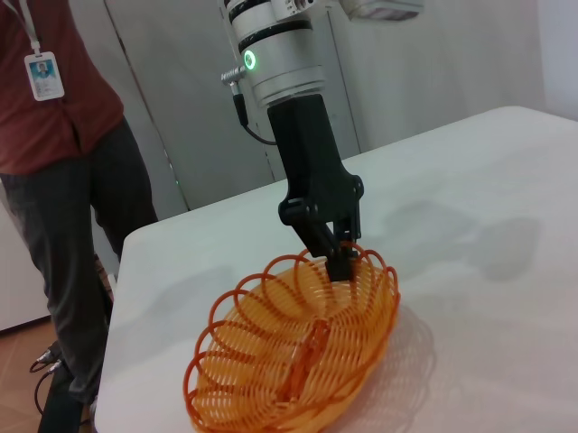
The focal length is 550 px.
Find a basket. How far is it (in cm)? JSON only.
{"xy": [299, 360], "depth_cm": 38.0}
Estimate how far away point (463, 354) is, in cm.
38.2
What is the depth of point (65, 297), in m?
1.27
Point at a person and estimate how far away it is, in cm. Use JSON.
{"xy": [53, 179], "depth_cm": 114.8}
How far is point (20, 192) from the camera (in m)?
1.14
